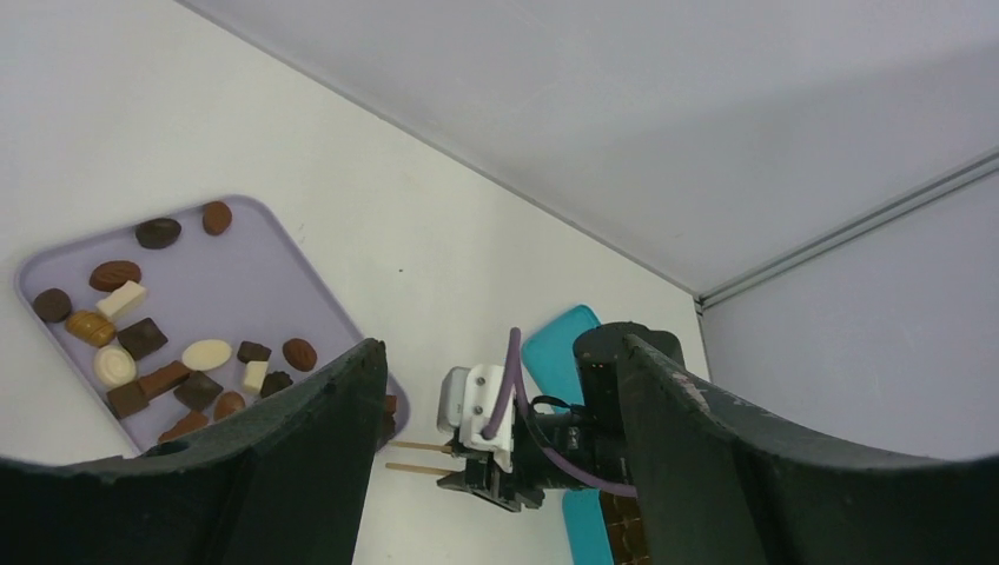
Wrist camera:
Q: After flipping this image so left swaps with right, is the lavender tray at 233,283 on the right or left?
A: right
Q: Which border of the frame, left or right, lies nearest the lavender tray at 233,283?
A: left
